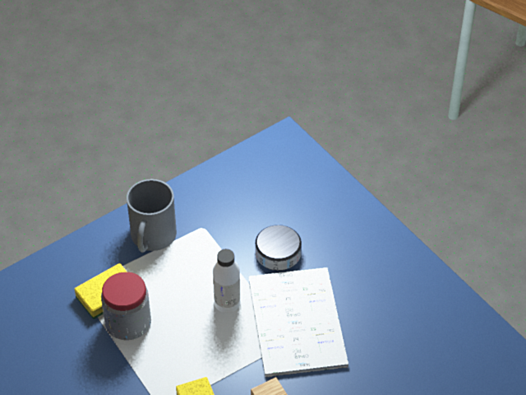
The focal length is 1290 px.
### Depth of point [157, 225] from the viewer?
approximately 232 centimetres

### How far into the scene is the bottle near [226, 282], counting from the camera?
approximately 221 centimetres

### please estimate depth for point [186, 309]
approximately 229 centimetres

